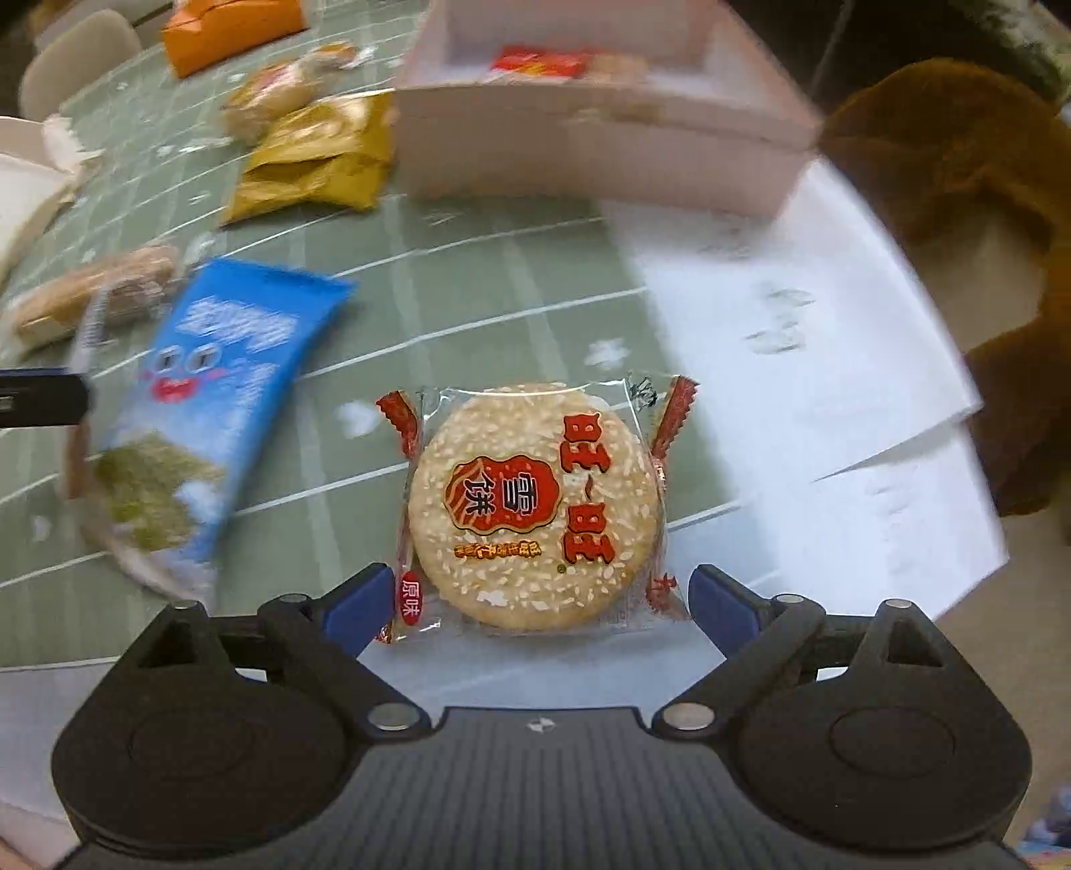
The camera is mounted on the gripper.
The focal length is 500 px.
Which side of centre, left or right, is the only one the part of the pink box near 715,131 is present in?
Right
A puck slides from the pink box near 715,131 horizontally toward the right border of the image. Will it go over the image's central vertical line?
No
